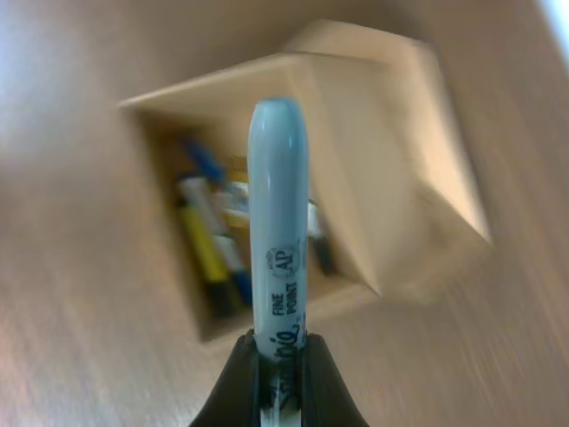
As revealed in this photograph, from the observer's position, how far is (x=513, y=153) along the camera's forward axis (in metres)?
0.41

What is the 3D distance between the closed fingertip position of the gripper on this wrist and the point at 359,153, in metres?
0.24

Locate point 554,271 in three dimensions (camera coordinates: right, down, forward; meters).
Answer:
(0.289, 0.062, 0.409)

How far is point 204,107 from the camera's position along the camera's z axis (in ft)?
1.09

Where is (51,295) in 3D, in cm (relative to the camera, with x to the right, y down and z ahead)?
(-22.1, 7.8, 36.2)

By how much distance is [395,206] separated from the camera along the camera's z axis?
0.34 metres

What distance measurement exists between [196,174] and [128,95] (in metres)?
0.12

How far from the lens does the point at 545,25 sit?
0.42 m

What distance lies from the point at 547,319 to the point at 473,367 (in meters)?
0.10

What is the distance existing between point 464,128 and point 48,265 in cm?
44.1

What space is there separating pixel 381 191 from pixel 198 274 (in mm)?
177

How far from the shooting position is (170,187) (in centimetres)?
35.6

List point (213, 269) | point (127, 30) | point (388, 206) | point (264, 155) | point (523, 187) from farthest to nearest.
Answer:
point (523, 187), point (127, 30), point (213, 269), point (388, 206), point (264, 155)

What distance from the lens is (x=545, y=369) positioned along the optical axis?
0.40 metres

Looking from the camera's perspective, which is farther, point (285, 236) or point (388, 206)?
point (388, 206)

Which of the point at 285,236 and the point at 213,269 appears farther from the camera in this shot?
the point at 213,269

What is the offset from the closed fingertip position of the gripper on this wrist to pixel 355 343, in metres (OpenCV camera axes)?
(0.071, 0.096, 0.290)

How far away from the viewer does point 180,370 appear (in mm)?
369

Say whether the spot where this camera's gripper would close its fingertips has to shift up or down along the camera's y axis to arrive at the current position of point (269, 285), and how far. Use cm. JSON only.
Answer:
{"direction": "up", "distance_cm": 1.9}

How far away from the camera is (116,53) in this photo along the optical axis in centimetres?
37.9

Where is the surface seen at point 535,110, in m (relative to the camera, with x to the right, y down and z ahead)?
(0.274, -0.112, 0.417)

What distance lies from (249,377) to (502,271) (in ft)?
1.34

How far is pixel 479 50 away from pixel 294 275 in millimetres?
437

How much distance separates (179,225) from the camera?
346 millimetres

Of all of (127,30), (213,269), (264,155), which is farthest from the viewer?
(127,30)

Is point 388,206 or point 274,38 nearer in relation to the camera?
point 388,206

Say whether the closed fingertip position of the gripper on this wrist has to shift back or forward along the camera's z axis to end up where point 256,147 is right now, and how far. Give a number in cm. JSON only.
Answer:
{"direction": "back", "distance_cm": 2.1}
